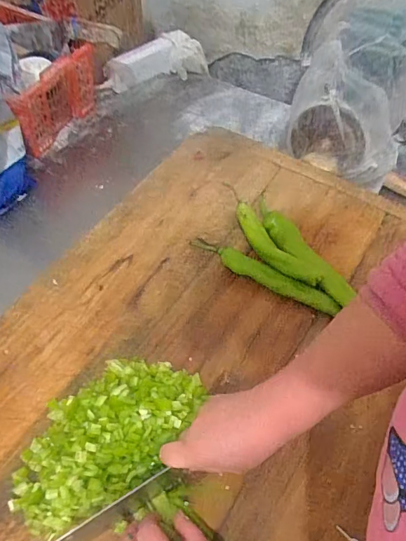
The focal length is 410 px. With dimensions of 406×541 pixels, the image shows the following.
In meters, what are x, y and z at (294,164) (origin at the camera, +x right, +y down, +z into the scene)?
(0.167, -0.178, 0.775)

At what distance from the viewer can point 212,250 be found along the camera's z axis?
2.113 ft

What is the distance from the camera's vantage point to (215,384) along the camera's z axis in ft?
1.690

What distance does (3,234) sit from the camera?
2.590ft

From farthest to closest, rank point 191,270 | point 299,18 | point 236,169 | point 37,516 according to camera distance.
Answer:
point 299,18 > point 236,169 > point 191,270 > point 37,516

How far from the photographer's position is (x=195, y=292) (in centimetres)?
59.5

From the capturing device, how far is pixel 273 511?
411 millimetres

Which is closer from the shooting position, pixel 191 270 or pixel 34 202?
pixel 191 270

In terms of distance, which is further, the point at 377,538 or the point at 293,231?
the point at 293,231

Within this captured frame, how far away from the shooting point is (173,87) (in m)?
1.041

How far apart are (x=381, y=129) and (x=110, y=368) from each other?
1.949 ft

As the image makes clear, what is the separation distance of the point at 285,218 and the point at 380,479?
471 millimetres

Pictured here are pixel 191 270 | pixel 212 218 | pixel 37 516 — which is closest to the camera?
pixel 37 516

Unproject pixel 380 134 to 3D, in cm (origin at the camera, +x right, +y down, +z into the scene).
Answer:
(30.2, -21.8, 73.7)

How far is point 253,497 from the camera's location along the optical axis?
0.421 meters

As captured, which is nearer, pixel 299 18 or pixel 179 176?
pixel 179 176

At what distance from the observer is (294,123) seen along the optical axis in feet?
2.473

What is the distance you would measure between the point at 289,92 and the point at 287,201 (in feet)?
2.301

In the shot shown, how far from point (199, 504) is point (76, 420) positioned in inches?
6.61

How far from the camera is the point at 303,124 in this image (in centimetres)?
74.3

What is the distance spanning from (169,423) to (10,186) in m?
0.575

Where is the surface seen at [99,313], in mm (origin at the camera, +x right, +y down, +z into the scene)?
(-140, 65, 563)

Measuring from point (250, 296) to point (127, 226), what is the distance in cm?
22.2
